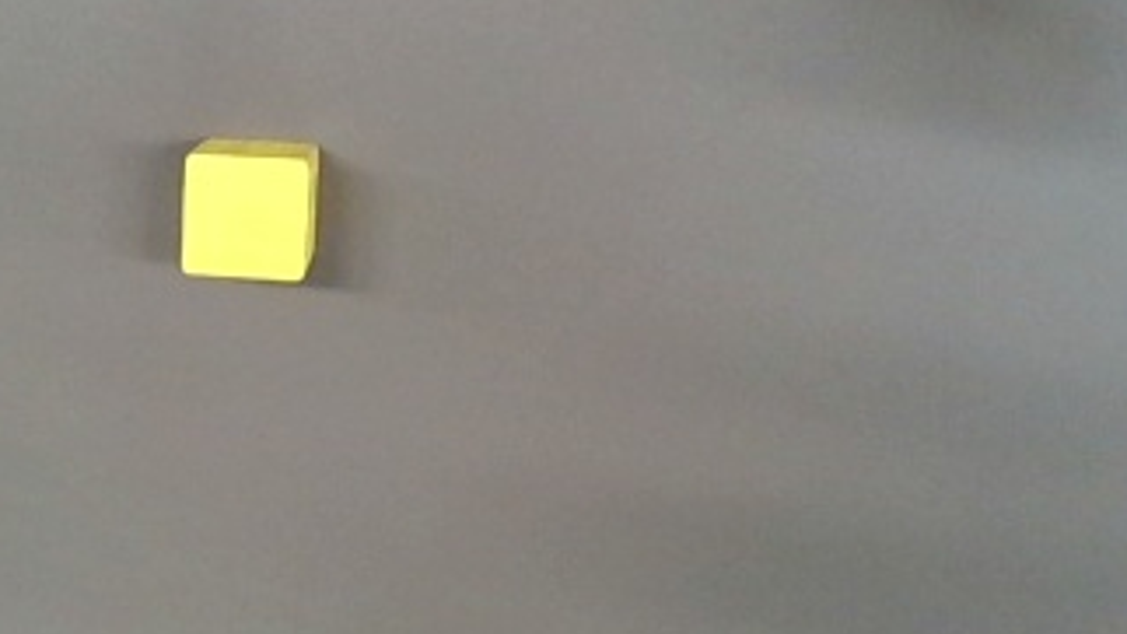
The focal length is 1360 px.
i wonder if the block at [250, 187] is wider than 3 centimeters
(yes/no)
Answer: yes
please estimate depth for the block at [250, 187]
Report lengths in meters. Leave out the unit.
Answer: 0.54
